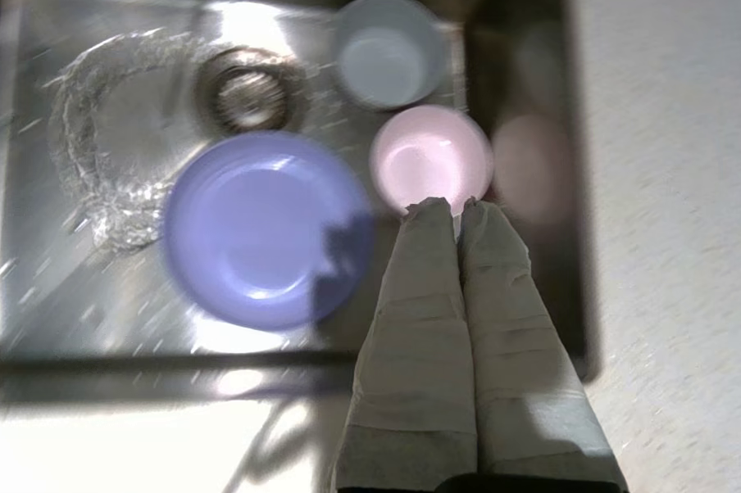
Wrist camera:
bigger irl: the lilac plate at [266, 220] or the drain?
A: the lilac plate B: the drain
A
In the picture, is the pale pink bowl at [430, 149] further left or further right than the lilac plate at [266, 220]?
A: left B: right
B
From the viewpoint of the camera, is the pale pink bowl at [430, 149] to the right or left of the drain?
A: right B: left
A
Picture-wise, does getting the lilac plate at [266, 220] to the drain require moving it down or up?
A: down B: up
B
